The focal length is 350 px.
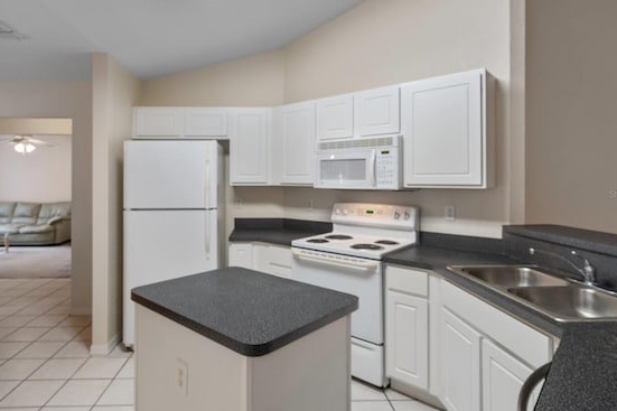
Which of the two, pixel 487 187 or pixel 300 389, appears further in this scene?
pixel 487 187

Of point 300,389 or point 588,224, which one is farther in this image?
point 588,224

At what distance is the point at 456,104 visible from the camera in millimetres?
2313

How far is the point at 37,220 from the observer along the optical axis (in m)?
7.69

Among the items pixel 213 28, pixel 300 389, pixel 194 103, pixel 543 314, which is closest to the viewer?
pixel 300 389

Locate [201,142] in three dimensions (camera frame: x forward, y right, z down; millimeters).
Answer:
(2950, -918, -535)

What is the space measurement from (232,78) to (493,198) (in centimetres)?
278

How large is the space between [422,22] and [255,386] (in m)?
2.79

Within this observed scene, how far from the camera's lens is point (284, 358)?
1.03 metres

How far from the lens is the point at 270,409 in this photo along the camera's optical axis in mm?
990

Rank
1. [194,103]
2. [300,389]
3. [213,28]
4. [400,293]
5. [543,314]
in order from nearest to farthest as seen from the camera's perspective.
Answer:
[300,389], [543,314], [400,293], [213,28], [194,103]

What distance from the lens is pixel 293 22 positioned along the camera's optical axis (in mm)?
3155

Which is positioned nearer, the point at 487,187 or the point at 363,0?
the point at 487,187

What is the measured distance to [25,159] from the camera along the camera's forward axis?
8.18m

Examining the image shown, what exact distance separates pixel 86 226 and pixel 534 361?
13.3ft

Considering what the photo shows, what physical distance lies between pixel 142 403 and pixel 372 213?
2173 mm

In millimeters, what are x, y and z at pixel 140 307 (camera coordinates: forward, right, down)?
(1326, -640, 386)

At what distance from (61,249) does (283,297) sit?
24.6 feet

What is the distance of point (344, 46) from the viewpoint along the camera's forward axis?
3.24 meters

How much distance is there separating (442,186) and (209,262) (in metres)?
1.94

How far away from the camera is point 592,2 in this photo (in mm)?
3017

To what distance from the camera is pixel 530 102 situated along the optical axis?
299cm

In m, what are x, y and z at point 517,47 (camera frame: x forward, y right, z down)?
(2.33, 1.35, -1.03)
